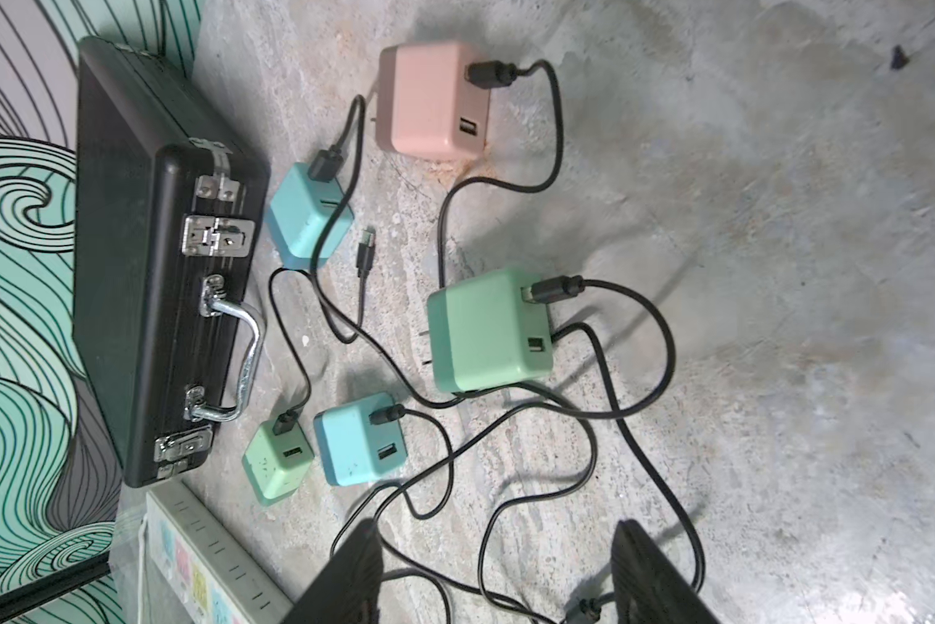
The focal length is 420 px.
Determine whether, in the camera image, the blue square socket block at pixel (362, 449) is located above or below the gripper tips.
In the camera image, the blue square socket block at pixel (362, 449) is above the gripper tips.

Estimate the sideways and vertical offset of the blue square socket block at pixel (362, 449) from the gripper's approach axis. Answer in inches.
Go 2.7 in left and 2.9 in down.

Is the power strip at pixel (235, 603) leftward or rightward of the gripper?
Left, judging by the image.

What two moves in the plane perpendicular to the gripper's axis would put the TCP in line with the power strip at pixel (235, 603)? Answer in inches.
The gripper should go 8.1 in left and 10.1 in down.

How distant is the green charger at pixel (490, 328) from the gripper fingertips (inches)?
The gap is 3.2 in.

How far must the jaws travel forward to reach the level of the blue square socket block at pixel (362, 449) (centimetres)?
10.3 cm in the pointing direction.

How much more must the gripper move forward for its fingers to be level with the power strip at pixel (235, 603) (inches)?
Something like 5.3 in.

